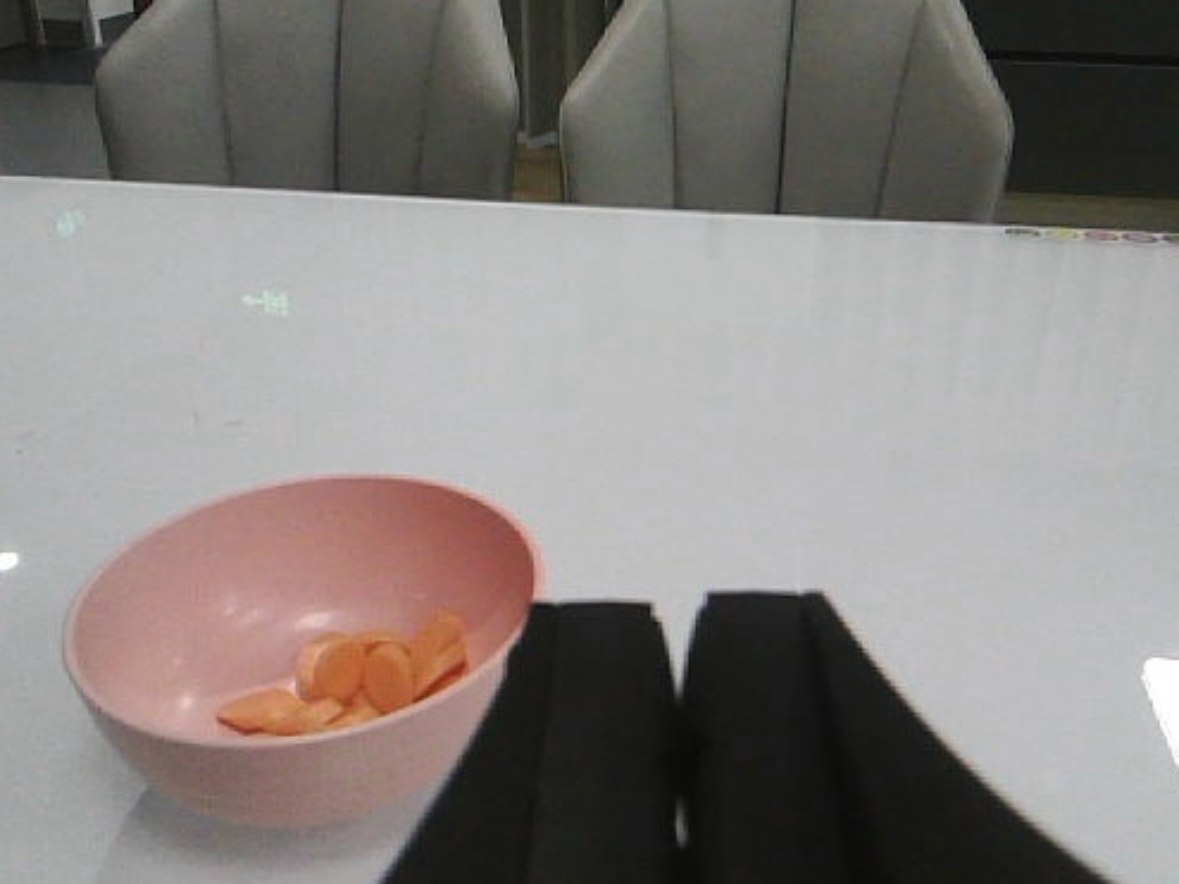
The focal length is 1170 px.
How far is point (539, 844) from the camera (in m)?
0.08
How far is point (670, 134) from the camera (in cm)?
131.2
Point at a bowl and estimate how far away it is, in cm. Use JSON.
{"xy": [198, 618], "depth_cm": 38.7}
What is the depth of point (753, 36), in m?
1.32
